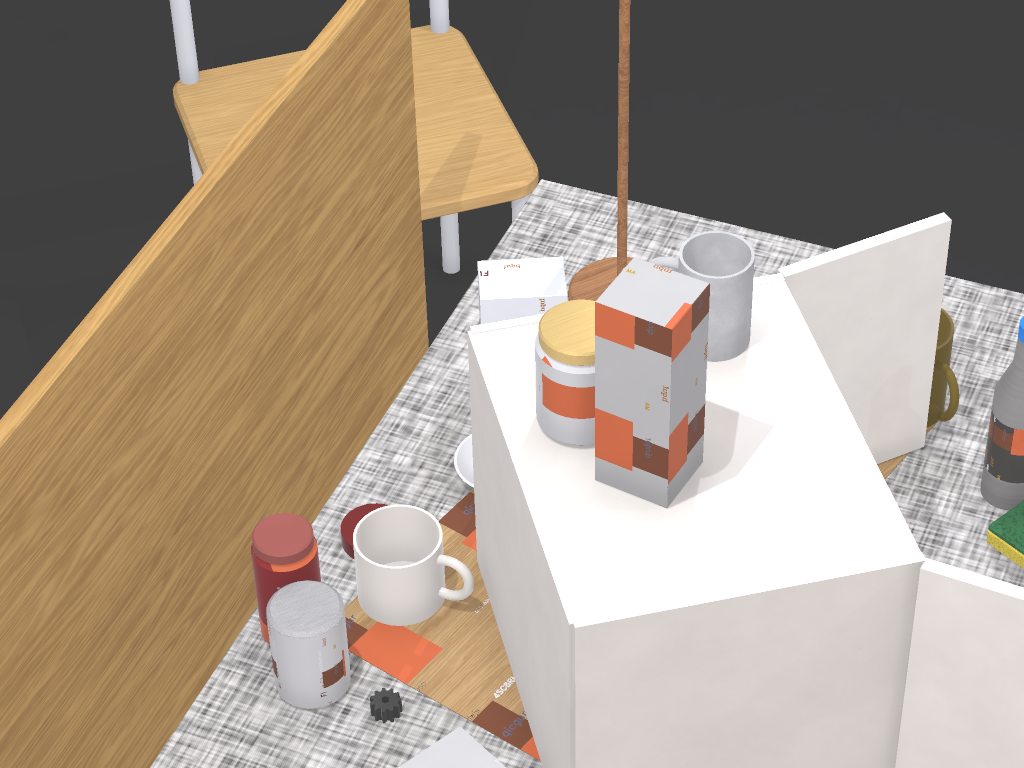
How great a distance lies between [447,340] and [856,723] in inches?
30.60

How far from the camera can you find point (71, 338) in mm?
2438

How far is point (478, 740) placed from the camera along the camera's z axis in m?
2.414

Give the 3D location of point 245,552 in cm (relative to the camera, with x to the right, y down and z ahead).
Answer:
(-30.9, 19.6, 293.4)

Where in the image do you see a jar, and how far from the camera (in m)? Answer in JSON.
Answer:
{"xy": [566, 372], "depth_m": 2.197}

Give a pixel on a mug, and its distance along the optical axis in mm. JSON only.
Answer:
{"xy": [403, 565], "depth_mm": 2581}

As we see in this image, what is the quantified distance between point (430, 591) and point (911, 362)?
550 mm

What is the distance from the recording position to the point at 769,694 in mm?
2214

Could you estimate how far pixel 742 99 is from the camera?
438.1cm

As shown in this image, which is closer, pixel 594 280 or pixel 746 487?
pixel 746 487

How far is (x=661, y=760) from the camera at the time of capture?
224.0 centimetres

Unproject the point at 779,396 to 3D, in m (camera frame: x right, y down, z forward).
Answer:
(0.244, 0.011, 2.303)

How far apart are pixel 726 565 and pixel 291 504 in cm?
99.1

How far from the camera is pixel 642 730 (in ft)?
7.237

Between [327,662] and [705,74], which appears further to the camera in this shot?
[705,74]

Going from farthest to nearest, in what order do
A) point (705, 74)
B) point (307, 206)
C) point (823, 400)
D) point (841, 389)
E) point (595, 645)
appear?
point (705, 74)
point (307, 206)
point (841, 389)
point (823, 400)
point (595, 645)

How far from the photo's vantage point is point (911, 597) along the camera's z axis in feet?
7.130

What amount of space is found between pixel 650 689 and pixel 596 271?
835mm

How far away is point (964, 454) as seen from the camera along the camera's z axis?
2.693 metres
